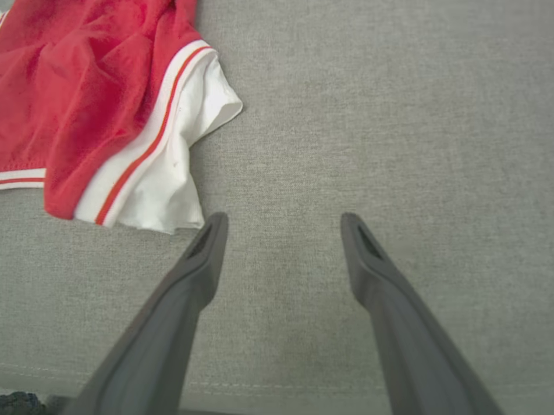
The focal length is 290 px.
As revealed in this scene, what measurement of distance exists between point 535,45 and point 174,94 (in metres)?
0.250

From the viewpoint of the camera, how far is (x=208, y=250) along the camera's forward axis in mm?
88

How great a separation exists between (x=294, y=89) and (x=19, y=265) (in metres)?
0.226

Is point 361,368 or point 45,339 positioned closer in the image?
point 361,368

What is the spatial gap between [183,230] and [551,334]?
0.704 feet

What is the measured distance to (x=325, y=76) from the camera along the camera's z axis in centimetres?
19.4

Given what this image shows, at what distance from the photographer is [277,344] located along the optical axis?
16.0 centimetres

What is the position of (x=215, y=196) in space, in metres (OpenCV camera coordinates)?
(-0.039, -0.007, 0.181)

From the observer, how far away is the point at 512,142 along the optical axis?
0.550 feet

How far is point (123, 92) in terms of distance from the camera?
0.186m

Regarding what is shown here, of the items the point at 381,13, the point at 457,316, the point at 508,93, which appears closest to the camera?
the point at 457,316

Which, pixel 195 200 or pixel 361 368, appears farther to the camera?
pixel 195 200

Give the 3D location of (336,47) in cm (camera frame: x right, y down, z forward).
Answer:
(4.2, -11.5, 20.1)

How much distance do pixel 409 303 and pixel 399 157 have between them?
12.4 centimetres

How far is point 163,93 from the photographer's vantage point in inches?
7.26

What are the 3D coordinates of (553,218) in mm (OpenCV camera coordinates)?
(157, 7, 154)

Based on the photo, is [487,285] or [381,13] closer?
[487,285]

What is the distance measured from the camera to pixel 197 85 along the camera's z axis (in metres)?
0.186

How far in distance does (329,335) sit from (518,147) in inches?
6.28

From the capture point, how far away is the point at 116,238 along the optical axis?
185 millimetres

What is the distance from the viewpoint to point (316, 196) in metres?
0.174

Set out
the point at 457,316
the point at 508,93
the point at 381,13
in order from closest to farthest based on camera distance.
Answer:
1. the point at 457,316
2. the point at 508,93
3. the point at 381,13

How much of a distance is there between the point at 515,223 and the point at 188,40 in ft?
0.770
